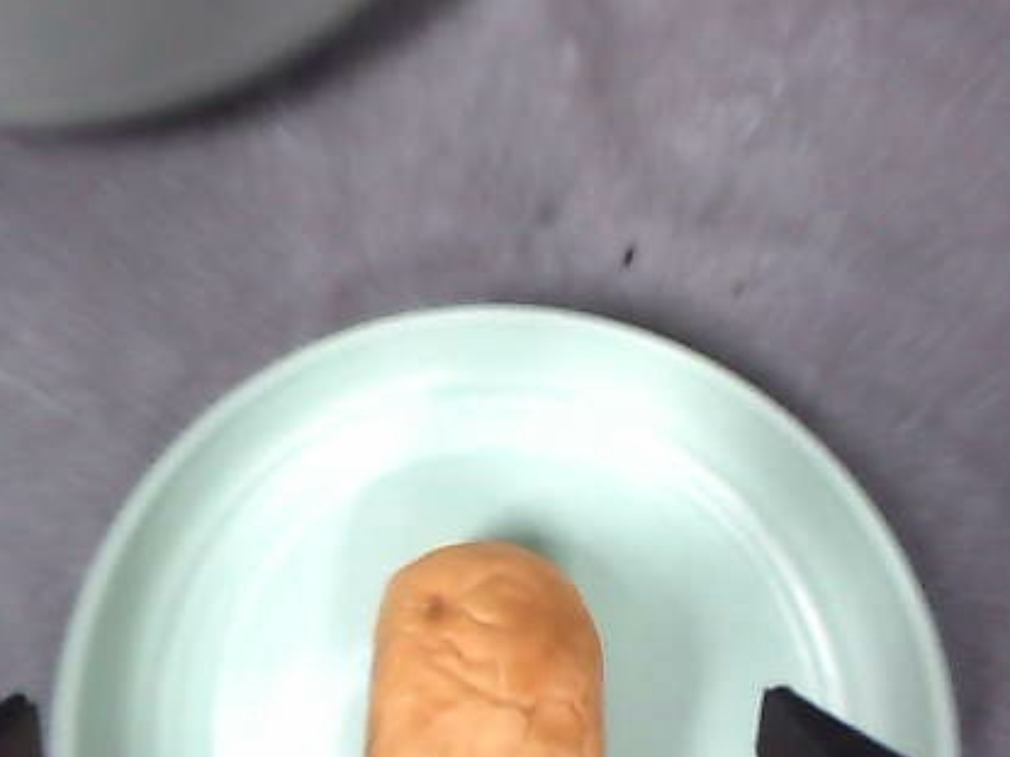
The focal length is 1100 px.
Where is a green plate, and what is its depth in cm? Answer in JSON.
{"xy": [733, 563], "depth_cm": 25.9}
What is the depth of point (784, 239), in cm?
27.8
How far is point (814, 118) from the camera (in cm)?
28.2
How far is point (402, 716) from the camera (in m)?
0.222
